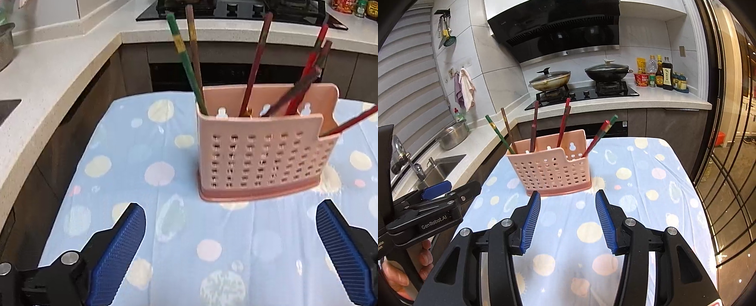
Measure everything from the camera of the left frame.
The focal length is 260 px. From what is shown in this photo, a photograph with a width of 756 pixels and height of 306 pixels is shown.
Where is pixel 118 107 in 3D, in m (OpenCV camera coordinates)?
(-0.147, -0.092, 0.521)

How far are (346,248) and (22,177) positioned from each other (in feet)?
1.432

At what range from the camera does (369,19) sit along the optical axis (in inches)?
34.86

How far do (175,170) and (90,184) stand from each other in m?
0.137

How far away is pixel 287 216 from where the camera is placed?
1.077 ft

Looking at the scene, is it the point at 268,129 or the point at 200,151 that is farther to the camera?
the point at 200,151

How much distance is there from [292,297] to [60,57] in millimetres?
734

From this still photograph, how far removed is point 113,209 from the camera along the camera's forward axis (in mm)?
352

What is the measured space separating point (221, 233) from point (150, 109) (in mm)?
285

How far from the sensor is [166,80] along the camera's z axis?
864mm

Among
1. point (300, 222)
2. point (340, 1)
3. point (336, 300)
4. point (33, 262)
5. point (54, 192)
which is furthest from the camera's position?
point (340, 1)

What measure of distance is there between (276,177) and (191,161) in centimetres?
13.7

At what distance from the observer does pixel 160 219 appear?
1.116 ft

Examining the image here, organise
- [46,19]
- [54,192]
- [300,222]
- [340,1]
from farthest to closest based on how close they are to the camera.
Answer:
[340,1]
[46,19]
[54,192]
[300,222]

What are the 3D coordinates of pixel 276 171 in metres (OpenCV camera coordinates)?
(0.110, 0.025, 0.317)

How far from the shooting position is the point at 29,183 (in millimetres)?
394

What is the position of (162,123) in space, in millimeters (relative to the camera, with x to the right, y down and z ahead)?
(-50, -54, 478)

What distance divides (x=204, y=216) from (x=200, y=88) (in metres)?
0.168

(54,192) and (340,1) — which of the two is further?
(340,1)

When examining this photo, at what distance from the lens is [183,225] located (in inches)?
13.05

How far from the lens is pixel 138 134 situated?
0.462 meters

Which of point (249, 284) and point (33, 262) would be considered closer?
point (249, 284)

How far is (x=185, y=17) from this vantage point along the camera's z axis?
782 mm
